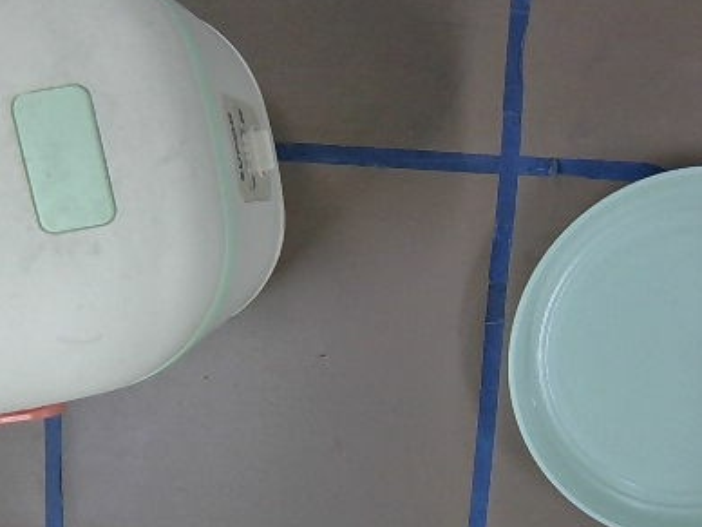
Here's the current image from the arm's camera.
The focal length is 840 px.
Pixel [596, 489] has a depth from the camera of 0.44 meters.
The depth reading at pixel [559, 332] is 0.44 meters.
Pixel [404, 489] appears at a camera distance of 0.47 meters.
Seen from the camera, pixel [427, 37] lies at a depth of 0.44 meters.
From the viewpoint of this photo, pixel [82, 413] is 0.49 meters away.
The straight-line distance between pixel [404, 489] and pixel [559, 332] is 0.13 meters.
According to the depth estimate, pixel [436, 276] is 0.46 meters from the camera.
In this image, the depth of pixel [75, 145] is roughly 0.28 meters.
